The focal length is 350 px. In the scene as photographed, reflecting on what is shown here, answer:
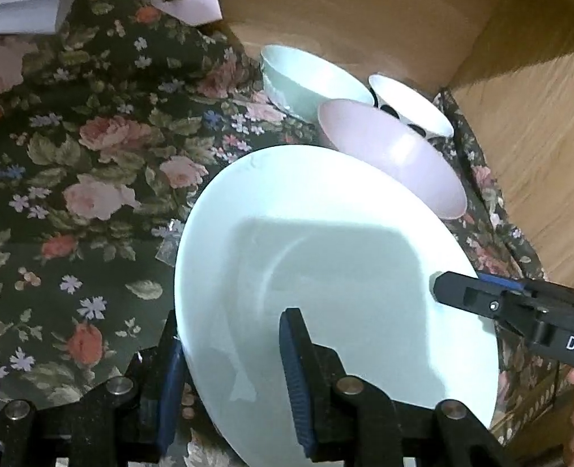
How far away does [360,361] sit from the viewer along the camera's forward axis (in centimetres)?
15.6

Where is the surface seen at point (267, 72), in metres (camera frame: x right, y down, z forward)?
(-0.017, -0.171, 0.342)

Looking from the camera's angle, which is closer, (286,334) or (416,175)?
(286,334)

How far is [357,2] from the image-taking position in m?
0.38

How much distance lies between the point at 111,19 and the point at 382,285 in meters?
0.26

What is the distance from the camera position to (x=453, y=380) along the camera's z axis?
0.537 feet

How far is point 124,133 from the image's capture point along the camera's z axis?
24.5 cm

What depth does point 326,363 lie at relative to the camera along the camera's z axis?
93 millimetres

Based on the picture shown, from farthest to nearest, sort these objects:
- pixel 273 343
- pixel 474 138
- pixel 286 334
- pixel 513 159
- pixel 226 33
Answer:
pixel 474 138 > pixel 513 159 > pixel 226 33 > pixel 273 343 > pixel 286 334

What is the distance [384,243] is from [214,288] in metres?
0.11

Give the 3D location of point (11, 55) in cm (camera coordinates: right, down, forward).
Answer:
(-19.3, -13.2, 16.6)

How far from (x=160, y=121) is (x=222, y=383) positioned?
23.6cm

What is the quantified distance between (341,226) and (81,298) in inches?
5.67

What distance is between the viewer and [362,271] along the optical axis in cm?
18.3

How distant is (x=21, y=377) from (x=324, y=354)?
0.14 meters

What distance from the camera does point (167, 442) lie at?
0.220ft

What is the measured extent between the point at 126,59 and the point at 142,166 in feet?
0.32

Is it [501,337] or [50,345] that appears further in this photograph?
[501,337]

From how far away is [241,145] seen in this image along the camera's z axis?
0.29 meters

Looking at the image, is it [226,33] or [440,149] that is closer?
[226,33]

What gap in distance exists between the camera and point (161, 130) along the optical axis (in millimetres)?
265

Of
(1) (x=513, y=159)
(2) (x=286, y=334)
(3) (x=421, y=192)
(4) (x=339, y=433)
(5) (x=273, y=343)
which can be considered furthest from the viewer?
(1) (x=513, y=159)

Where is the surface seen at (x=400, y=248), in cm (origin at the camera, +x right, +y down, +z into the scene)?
(6.8, 0.9, 19.9)
